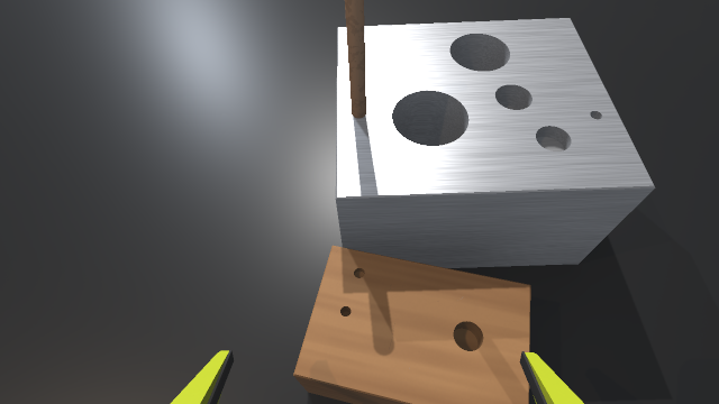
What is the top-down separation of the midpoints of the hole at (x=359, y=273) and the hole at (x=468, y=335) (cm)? 4.6 centimetres.
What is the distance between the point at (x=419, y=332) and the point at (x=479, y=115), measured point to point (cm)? 8.9 centimetres.
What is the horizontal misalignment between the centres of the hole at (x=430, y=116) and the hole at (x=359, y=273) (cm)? 6.4 centimetres.
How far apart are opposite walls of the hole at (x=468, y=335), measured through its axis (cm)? 1.1 centimetres.
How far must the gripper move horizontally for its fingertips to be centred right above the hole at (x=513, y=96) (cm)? 12.2 centimetres.
